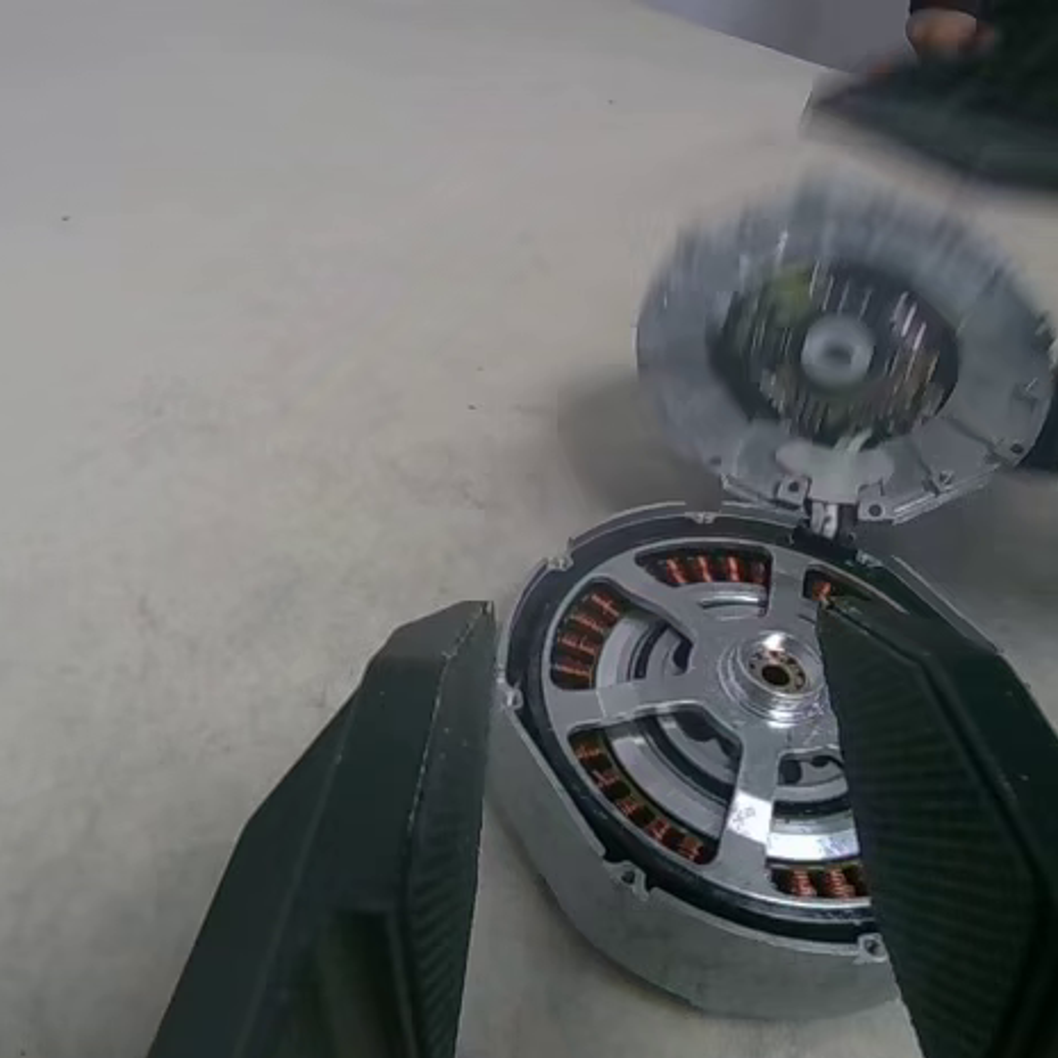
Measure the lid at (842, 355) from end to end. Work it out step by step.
Actual span ≈ 8.1 cm
Endpoints: (669, 437), (1009, 277)
Apparent span = √((1009 − 669)² + (437 − 277)²) = 376 px
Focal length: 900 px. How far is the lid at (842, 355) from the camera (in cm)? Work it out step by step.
Depth = focal length × actual span ÷ apparent span = 900 × 8.1 ÷ 376 = 19.4 cm
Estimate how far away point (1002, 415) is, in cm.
18.5
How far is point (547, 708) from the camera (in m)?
0.146
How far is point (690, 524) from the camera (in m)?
0.187
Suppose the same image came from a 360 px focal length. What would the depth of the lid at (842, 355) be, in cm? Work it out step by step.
Depth = focal length × actual span ÷ apparent span = 360 × 8.1 ÷ 376 = 7.8 cm
